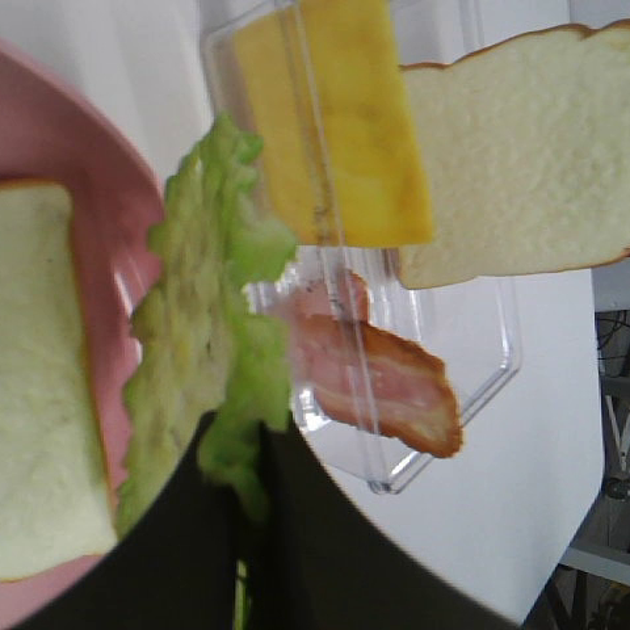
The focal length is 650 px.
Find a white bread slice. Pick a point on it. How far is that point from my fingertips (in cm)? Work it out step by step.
Where the fingertips would meet: pixel (240, 456), depth ≈ 12.1 cm
White bread slice: pixel (541, 125), depth ≈ 27.3 cm
Forward = object depth − fingertip depth = 27.3 − 12.1 = 15.2 cm
Right of the fingertips ≈ 12.6 cm
Down from the fingertips ≈ -9.9 cm
Straight-line distance = √(forward² + right² + down²) = √(15.2² + 12.6² + (-9.9)²) = 22.1 cm
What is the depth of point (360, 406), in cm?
23.8
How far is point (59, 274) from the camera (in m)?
0.17
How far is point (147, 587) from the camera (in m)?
0.07
